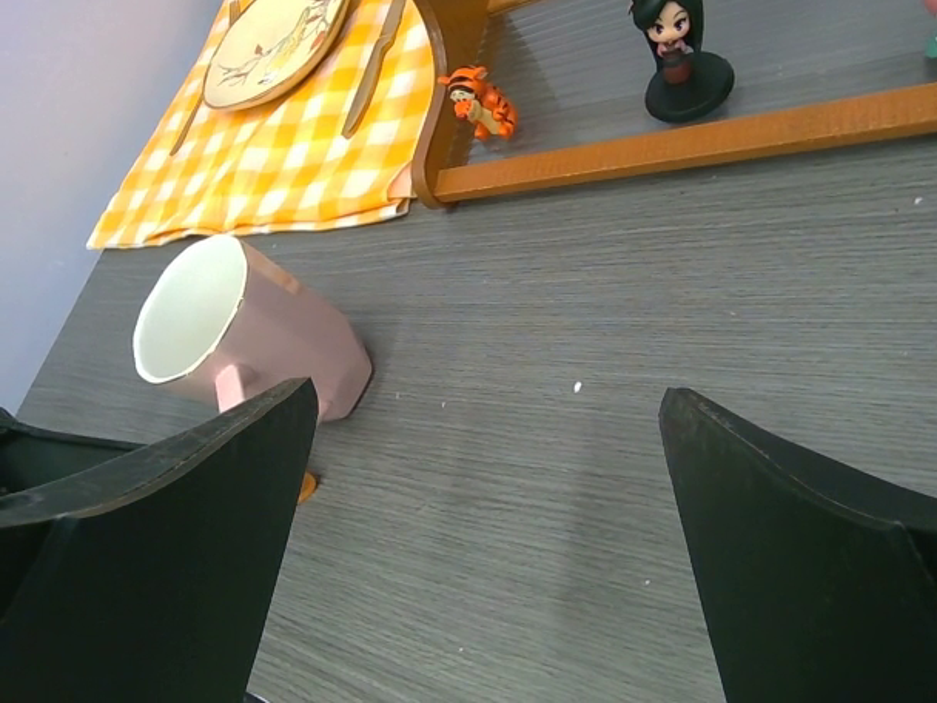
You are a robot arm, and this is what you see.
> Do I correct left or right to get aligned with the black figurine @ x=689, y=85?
right
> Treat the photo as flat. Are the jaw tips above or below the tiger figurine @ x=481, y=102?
below
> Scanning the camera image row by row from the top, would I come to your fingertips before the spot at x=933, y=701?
yes
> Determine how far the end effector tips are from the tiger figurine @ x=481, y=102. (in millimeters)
257 mm
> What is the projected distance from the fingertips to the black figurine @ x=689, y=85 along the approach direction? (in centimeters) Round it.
22 cm
